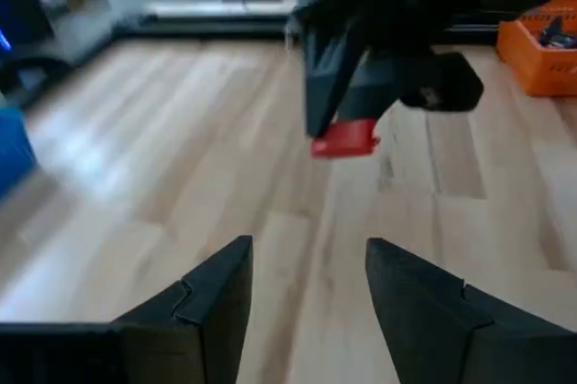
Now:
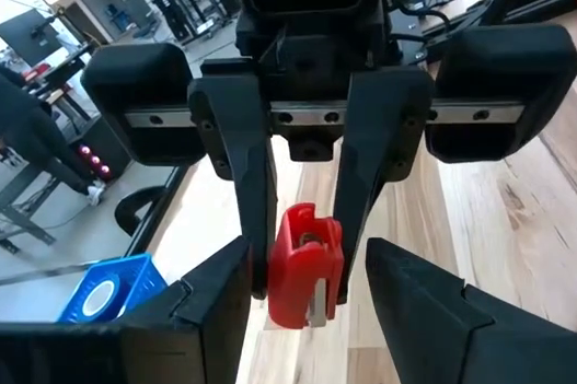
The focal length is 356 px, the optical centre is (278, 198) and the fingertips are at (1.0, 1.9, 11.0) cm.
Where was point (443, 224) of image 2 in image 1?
[324, 176]
